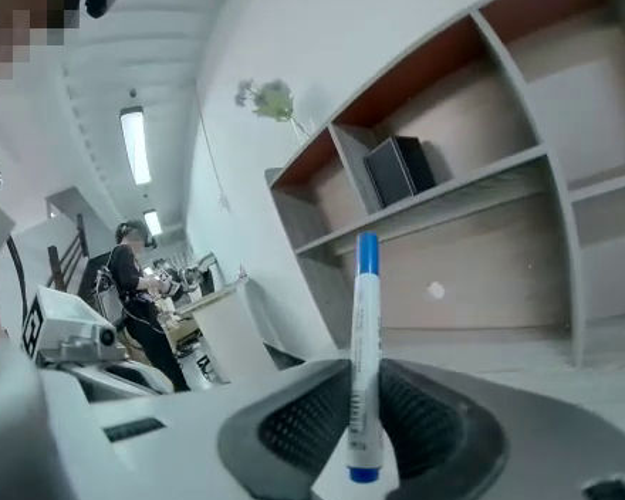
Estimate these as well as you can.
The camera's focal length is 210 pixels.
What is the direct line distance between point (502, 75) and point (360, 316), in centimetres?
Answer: 41.0 centimetres
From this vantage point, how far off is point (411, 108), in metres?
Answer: 0.334 metres
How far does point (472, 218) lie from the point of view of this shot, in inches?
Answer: 12.3 inches
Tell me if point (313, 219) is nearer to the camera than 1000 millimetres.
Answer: Yep
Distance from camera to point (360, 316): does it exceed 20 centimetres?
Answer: Nope
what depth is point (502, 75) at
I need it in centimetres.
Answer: 19.5 centimetres
